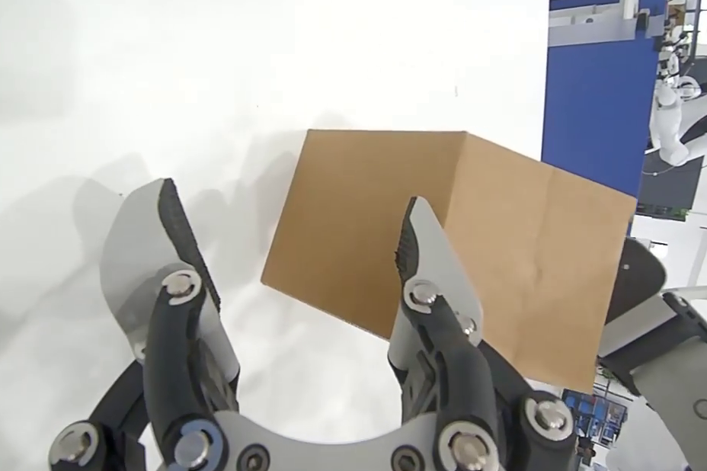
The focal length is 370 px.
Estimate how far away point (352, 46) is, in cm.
19.9
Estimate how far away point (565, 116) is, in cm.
100.0
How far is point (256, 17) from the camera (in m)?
0.15
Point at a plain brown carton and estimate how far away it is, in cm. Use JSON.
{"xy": [538, 235], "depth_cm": 13.5}
